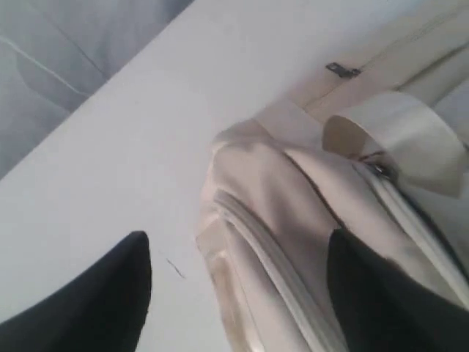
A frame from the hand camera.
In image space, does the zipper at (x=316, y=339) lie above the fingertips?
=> No.
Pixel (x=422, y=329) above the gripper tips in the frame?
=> No.
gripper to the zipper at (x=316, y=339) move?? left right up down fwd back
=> Right by 0.036 metres, then down by 0.063 metres, then forward by 0.026 metres.
